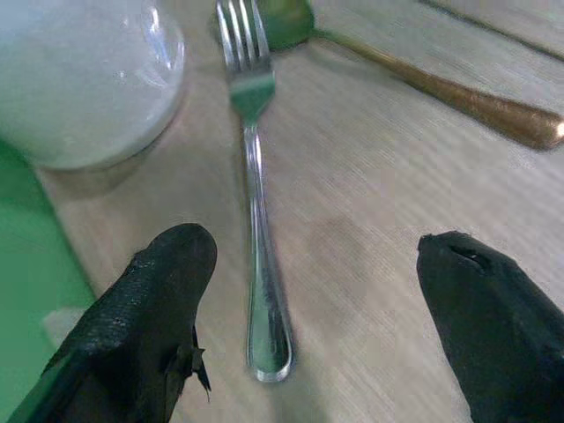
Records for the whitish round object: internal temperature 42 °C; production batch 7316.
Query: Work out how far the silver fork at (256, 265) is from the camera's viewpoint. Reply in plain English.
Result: From the lens, the silver fork at (256, 265) is about 17.0cm away.
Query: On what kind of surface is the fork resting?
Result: The fork is resting on a light greyish-brown, flat surface.
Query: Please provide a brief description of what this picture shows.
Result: The picture shows a silver fork between two dark gripper fingers, with a whitish round object, a flat green area and a utensil with a brownish-gold handle nearby.
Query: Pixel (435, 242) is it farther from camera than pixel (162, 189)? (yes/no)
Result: No
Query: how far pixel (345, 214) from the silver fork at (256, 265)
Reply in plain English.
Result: The vector from pixel (345, 214) to the silver fork at (256, 265) has a length of 4.9cm.
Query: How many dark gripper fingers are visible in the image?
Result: Two dark gripper fingers are visible.
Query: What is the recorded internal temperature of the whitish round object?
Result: 42 °C
